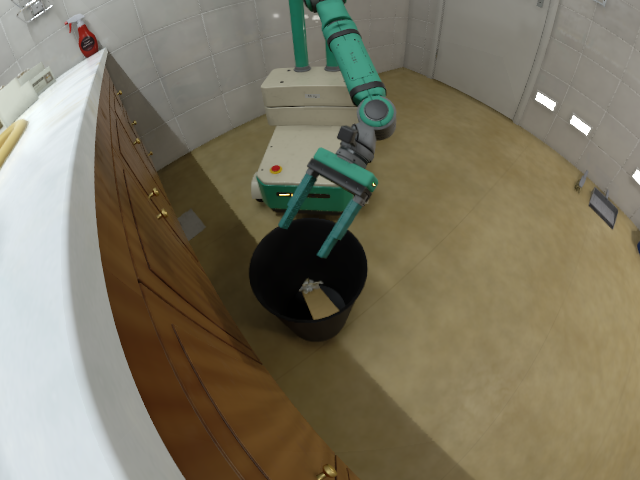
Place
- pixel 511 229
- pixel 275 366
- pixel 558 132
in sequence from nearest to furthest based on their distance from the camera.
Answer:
pixel 275 366 → pixel 511 229 → pixel 558 132

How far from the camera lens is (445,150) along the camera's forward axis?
1.329m

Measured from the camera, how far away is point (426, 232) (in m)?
1.031

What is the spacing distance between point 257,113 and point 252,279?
1.362 m

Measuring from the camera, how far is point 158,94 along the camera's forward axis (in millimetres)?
1082

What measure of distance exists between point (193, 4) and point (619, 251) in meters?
2.675

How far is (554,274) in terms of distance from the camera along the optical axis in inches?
34.25

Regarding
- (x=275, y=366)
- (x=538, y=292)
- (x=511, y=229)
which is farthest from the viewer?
(x=511, y=229)

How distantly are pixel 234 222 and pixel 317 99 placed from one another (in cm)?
62.0

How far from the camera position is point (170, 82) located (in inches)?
42.62

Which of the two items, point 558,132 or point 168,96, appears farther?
point 558,132

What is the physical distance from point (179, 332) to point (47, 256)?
20.2 cm

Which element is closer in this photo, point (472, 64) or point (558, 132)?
point (558, 132)

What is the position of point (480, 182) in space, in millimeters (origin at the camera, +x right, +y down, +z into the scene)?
(814, -292, 1184)

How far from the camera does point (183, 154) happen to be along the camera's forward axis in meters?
1.427

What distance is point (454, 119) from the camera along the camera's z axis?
1.525 meters

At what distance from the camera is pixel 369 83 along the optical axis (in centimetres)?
45.3

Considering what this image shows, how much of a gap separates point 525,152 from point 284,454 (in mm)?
1944

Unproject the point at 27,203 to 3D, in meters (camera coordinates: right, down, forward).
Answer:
(-0.185, -0.023, 0.097)

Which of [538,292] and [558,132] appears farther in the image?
[558,132]

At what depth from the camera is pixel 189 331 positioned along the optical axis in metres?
0.295

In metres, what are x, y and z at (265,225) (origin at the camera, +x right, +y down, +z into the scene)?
(-0.223, -0.059, 1.091)

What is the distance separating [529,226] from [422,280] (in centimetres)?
67.4
